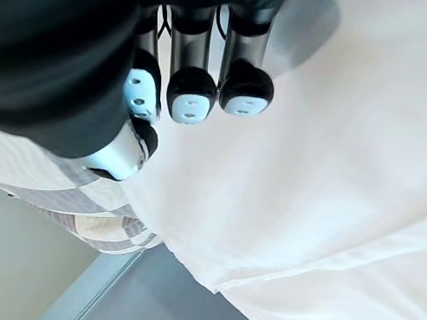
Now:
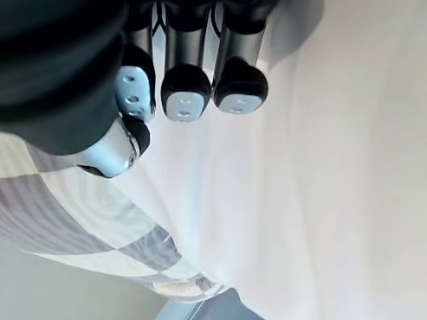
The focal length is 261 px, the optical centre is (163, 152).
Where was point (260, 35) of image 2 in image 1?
on the gripper
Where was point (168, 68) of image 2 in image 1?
on the gripper
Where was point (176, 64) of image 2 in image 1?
on the gripper
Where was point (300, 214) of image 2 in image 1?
out of view
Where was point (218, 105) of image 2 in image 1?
on the gripper
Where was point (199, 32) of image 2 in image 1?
on the gripper
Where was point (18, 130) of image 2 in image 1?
on the gripper
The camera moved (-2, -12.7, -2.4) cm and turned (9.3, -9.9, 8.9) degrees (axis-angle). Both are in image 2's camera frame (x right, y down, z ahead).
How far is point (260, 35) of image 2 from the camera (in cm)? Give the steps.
Match in image 1: it moves with the camera, so can't triangulate
Depth by eye ≈ 8.8 cm
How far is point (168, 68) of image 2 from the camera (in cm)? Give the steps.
Match in image 1: it moves with the camera, so can't triangulate
Depth by eye ≈ 9.9 cm
